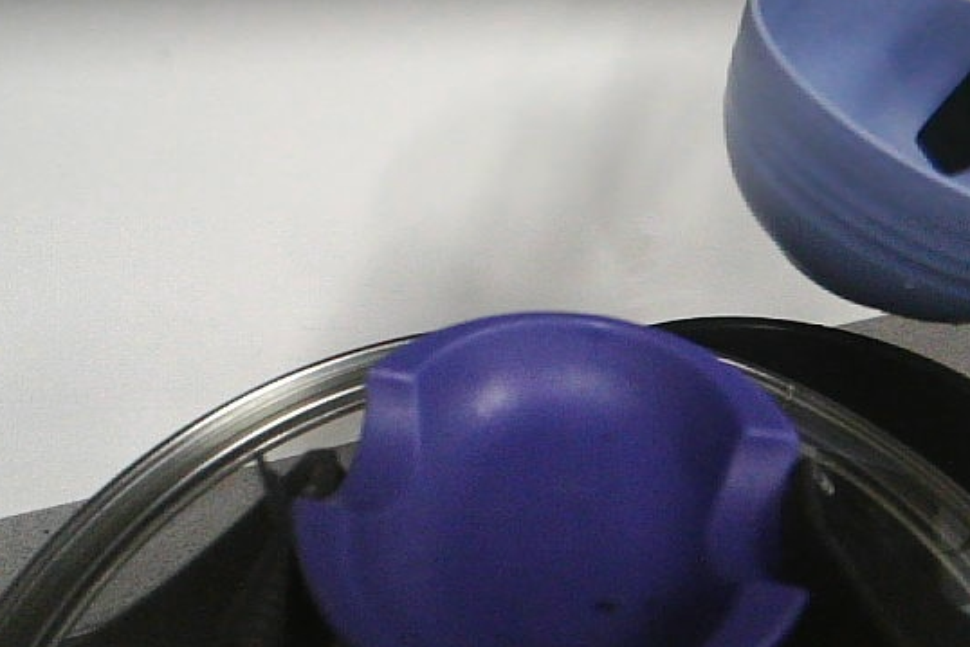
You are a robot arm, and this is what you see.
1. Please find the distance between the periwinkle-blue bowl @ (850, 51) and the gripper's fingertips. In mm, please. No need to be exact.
About 272 mm from the periwinkle-blue bowl @ (850, 51).
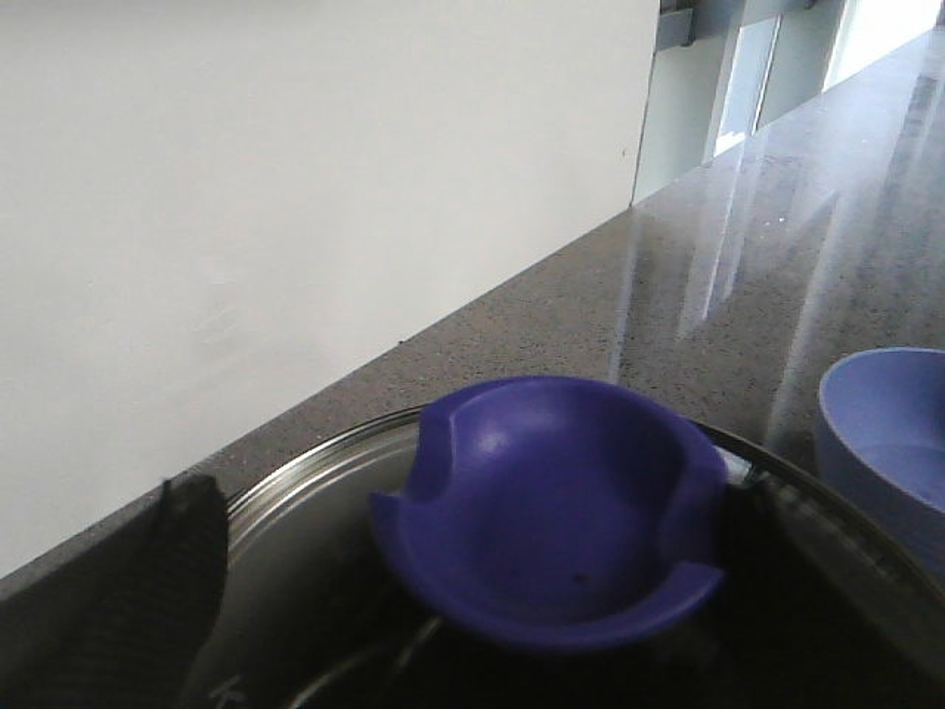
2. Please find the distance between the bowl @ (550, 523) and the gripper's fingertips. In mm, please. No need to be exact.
About 16 mm from the bowl @ (550, 523).
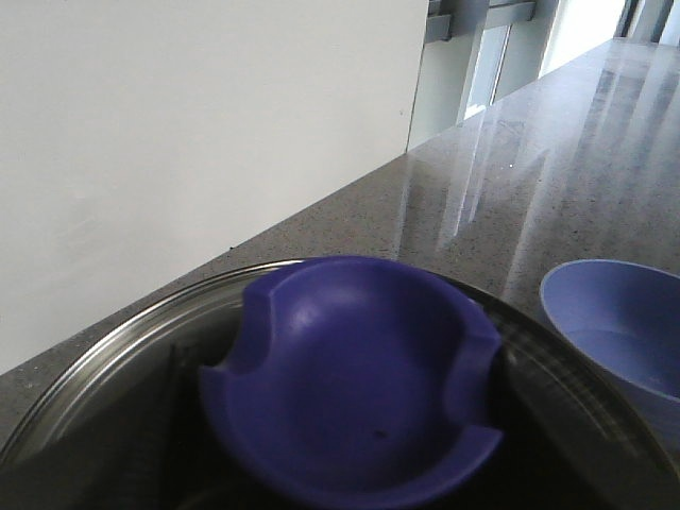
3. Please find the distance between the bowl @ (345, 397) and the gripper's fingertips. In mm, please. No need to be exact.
About 17 mm from the bowl @ (345, 397).
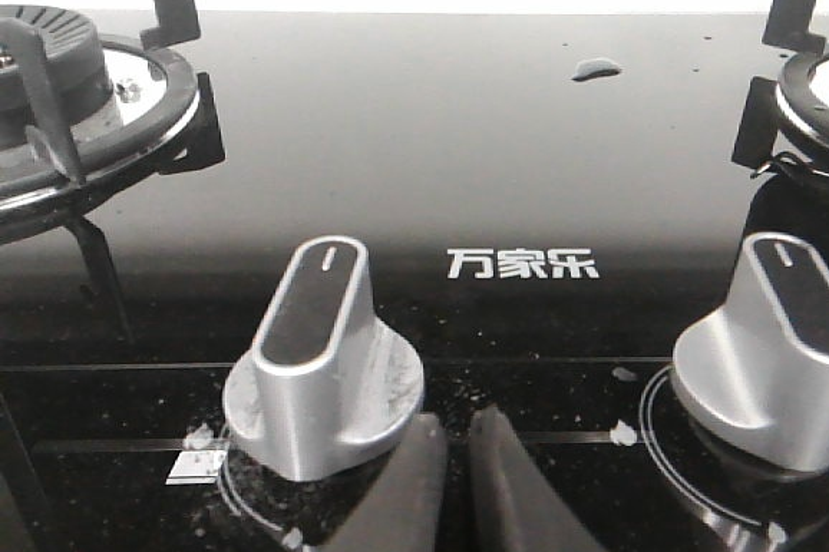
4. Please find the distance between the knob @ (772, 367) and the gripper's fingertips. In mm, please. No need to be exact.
About 65 mm from the knob @ (772, 367).
